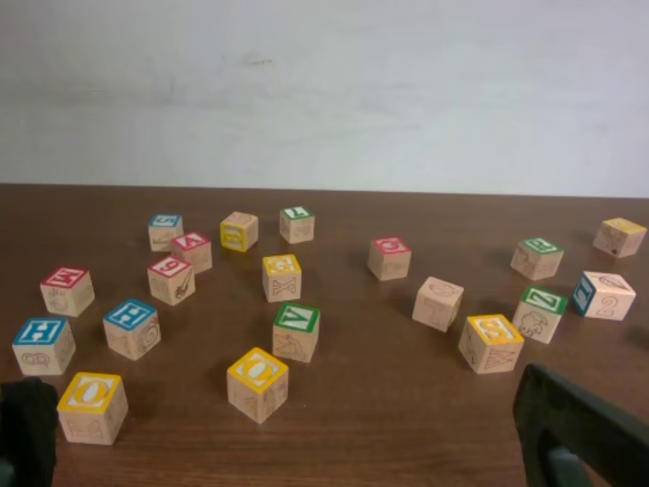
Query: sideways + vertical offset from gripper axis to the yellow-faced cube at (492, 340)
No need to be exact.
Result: 163 millimetres to the right, 133 millimetres down
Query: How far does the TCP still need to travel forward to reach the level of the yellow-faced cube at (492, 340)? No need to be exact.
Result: ~187 millimetres
